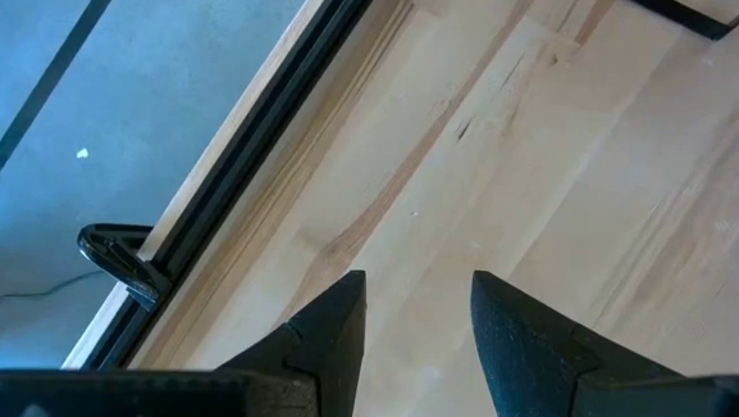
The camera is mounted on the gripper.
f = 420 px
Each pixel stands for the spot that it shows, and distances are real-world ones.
Question: How far is point (555, 231) from point (694, 125)?
Answer: 105 mm.

Question: How far is point (318, 131) from point (619, 170)?
Answer: 200 mm.

Question: How far is point (496, 131) from point (222, 57)?
Answer: 1297 mm.

